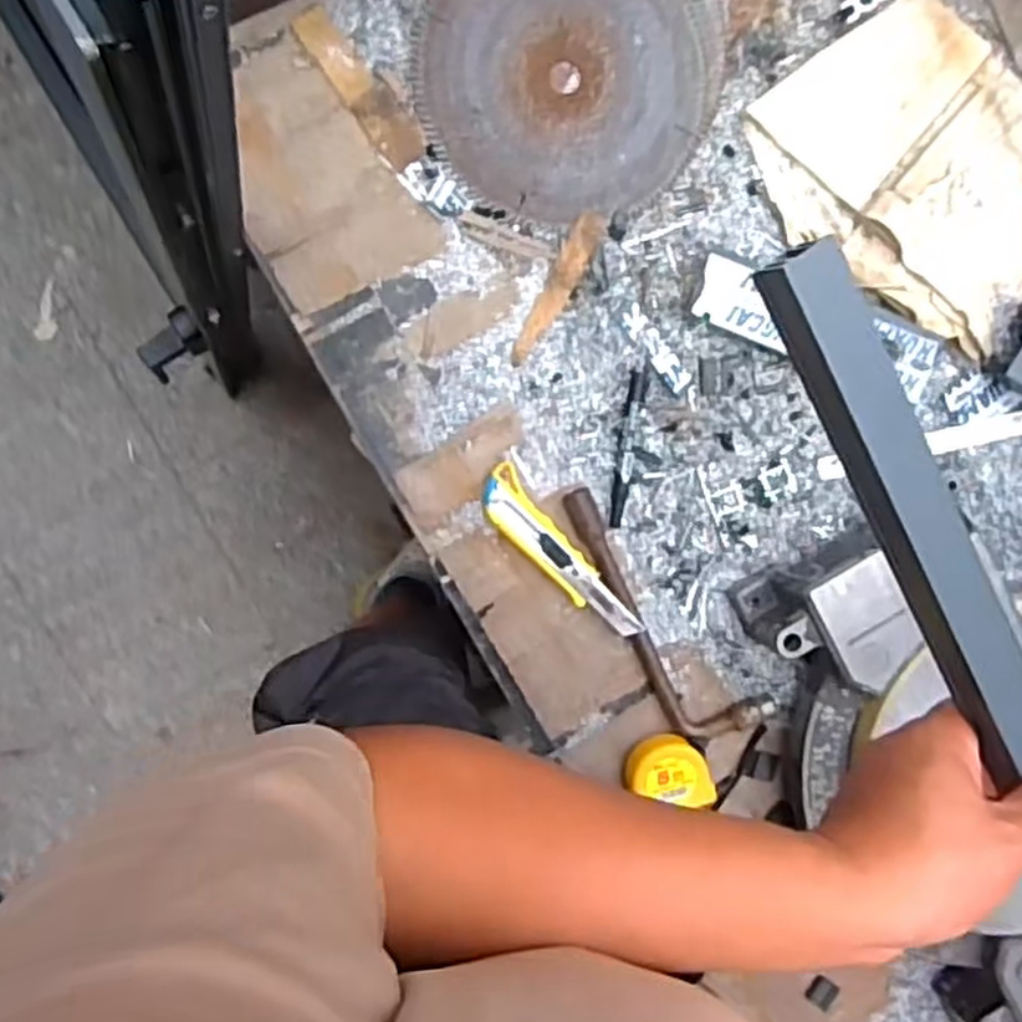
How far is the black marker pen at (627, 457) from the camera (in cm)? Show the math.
Opposite edges: (640, 370), (611, 528)
Actual size parallel to the image plane ≈ 13.4 cm
Apparent size = √((640 − 611)² + (528 − 370)²) = 161 px
Focal length ≈ 900 px
Depth = focal length × actual size / apparent size = 900 × 13.4 / 161 = 74.9 cm
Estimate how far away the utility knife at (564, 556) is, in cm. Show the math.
Opposite edges: (494, 466), (630, 637)
Actual size parallel to the image plane ≈ 18.2 cm
Apparent size = √((630 − 494)² + (637 − 466)²) = 218 px
Depth = focal length × actual size / apparent size = 900 × 18.2 / 218 = 75.1 cm
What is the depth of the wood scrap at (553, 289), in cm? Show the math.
Opposite edges: (593, 212), (519, 365)
Actual size parallel to the image plane ≈ 14.0 cm
Apparent size = √((593 − 519)² + (365 − 212)²) = 170 px
Depth = focal length × actual size / apparent size = 900 × 14.0 / 170 = 74.1 cm
